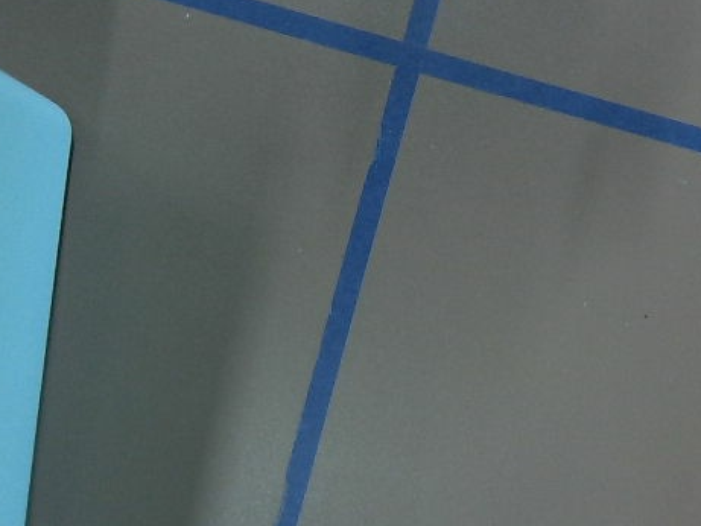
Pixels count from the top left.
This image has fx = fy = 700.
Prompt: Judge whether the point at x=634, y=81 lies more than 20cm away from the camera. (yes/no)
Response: yes

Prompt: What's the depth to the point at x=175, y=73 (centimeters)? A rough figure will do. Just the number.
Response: 29

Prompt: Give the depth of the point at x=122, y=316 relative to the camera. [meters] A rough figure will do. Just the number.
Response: 0.30

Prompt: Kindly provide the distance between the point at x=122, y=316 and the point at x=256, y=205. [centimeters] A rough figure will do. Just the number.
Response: 7

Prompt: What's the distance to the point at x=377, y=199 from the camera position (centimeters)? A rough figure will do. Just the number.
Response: 29

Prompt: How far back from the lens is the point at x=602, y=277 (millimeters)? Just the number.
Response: 299

